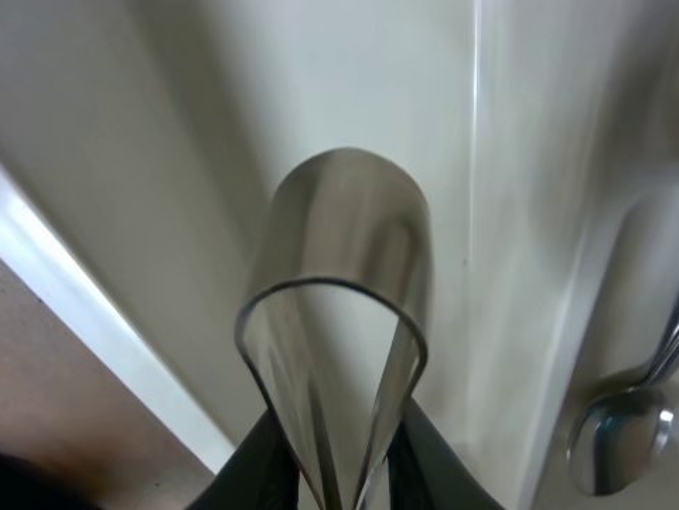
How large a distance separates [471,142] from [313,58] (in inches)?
1.82

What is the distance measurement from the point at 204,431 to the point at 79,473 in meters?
0.25

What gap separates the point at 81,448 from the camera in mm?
288

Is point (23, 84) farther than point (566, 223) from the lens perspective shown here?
No

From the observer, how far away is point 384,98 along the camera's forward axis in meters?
0.11

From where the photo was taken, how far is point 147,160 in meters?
0.11

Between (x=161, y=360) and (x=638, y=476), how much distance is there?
8.99 inches

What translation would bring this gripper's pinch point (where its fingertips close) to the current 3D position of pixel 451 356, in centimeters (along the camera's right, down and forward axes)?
(4.4, 0.7, 8.9)

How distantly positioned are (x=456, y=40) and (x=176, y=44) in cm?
6.4

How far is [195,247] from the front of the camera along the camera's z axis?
130 millimetres

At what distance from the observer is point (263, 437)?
0.241 ft

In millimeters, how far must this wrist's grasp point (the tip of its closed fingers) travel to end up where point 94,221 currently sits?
66

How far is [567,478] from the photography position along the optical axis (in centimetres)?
22.3

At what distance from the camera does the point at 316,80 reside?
11.1 centimetres

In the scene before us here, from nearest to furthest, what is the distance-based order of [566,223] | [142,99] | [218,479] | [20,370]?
1. [218,479]
2. [142,99]
3. [566,223]
4. [20,370]

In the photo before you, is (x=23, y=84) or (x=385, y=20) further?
(x=385, y=20)

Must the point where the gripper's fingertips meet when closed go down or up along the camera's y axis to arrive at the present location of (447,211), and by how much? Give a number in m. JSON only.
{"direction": "up", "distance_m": 0.047}

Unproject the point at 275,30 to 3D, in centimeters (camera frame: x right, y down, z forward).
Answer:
(-1.5, -5.1, 10.4)

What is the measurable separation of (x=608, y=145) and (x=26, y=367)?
0.848ft

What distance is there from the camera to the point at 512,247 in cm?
14.5

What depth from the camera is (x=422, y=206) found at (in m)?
0.14

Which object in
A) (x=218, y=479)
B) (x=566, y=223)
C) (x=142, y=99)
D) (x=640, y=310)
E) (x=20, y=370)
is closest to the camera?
(x=218, y=479)

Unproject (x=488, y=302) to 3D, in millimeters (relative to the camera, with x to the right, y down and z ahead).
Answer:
(53, 17, 163)

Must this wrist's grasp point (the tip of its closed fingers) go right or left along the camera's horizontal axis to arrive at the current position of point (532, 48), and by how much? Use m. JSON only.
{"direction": "right", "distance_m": 0.043}

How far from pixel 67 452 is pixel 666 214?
1.123ft

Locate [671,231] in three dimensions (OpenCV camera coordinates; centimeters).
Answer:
(10.1, -0.7, 13.7)

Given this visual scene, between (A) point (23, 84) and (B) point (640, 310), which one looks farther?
(B) point (640, 310)
